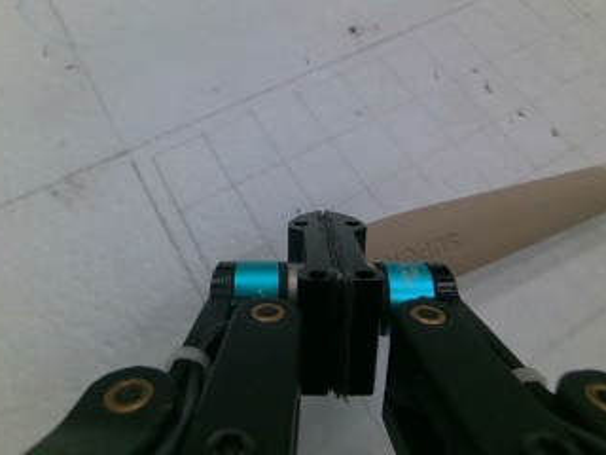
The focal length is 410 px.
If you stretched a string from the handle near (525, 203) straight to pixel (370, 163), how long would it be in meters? 0.052
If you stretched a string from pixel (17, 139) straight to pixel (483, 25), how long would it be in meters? 0.194
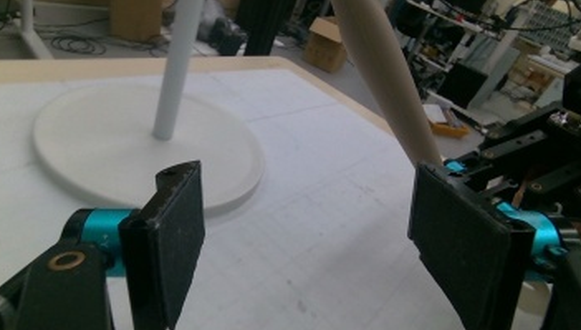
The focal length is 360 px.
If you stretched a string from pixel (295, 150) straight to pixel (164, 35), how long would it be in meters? 2.225
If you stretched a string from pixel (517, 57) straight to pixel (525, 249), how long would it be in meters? 4.298
